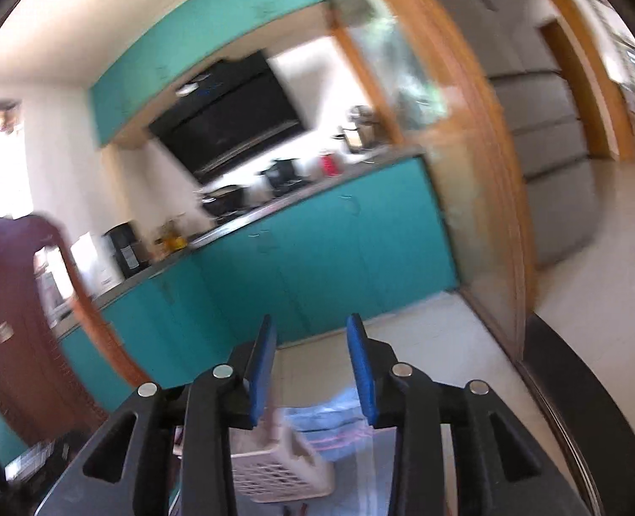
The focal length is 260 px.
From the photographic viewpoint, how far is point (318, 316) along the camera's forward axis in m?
1.40

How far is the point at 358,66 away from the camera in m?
1.35

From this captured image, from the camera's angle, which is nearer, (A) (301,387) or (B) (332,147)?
(A) (301,387)

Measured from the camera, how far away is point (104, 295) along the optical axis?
28.09 inches

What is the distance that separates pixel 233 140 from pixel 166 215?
844 millimetres

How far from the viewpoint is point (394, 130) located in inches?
56.36

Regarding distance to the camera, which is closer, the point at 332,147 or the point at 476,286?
the point at 476,286

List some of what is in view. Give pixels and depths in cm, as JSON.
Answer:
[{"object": "white perforated plastic utensil caddy", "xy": [281, 472], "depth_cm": 24.7}]

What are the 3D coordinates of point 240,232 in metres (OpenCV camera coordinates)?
(-0.395, -0.131, 1.293)

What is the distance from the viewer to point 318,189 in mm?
1193

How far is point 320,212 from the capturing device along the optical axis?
1229mm

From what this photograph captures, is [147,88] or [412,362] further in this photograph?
[147,88]

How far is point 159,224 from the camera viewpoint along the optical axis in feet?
5.65

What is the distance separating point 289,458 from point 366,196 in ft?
3.65

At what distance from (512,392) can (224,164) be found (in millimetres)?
1981

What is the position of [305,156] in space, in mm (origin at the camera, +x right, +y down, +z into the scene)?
(-77, -667, 1625)

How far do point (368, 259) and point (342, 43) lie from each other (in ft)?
4.80

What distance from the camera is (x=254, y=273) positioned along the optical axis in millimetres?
1357
